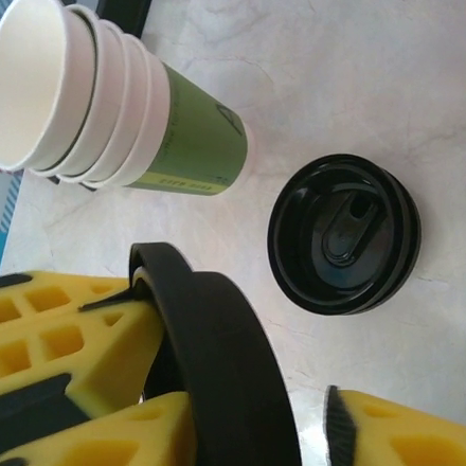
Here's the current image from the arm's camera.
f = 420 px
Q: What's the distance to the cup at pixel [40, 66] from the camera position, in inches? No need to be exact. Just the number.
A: 8
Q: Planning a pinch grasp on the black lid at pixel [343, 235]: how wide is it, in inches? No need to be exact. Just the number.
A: 4
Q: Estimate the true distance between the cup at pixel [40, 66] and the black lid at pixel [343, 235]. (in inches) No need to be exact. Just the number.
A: 7
